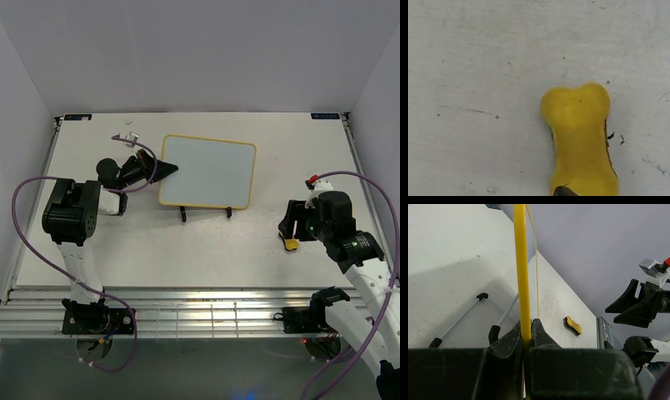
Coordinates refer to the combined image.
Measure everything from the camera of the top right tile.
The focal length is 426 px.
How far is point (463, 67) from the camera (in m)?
0.283
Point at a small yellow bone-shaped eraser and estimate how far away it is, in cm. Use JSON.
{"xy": [580, 146], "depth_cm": 25.0}
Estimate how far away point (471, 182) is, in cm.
28.6
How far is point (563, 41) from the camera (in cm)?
26.7
